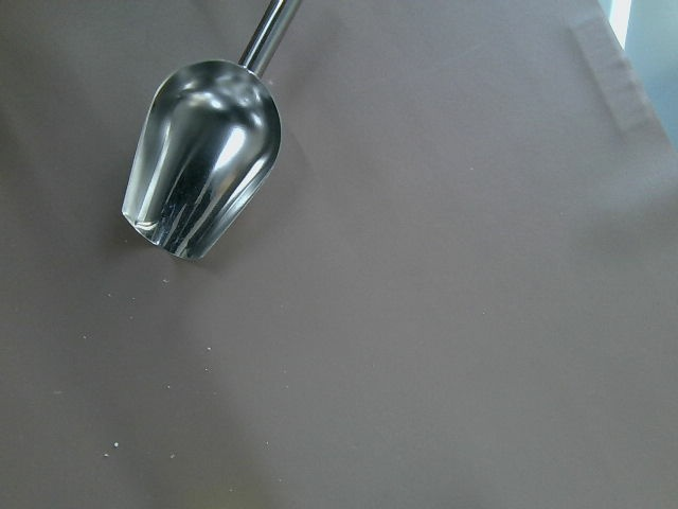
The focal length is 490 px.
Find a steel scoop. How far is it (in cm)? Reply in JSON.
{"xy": [200, 158], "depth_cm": 35.8}
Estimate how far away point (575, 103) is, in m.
0.398
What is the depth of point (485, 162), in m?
0.394
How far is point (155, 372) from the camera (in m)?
0.382
